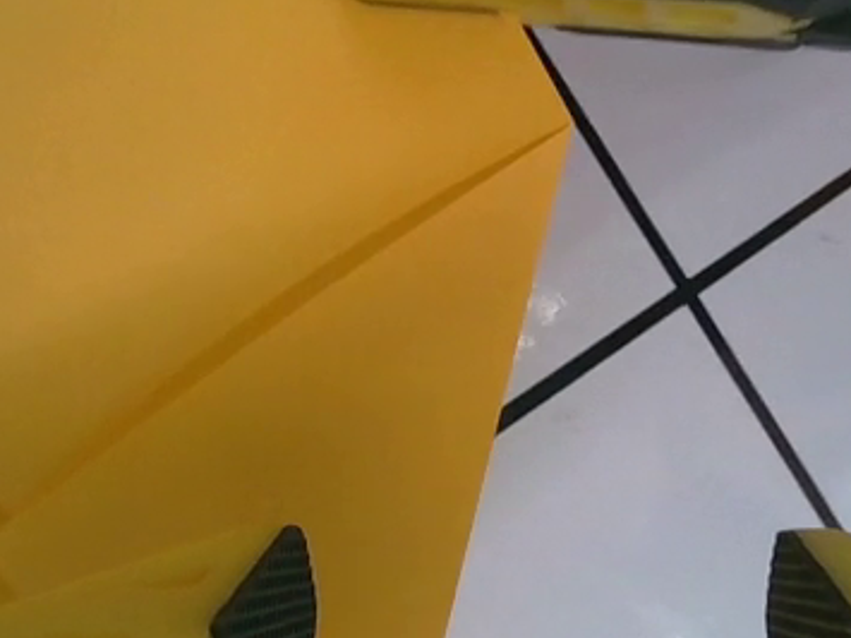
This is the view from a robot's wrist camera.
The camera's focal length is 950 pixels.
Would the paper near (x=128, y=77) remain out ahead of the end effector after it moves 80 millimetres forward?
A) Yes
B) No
B
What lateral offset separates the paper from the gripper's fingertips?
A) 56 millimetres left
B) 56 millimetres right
A
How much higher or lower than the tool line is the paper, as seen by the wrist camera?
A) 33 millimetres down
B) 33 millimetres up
B
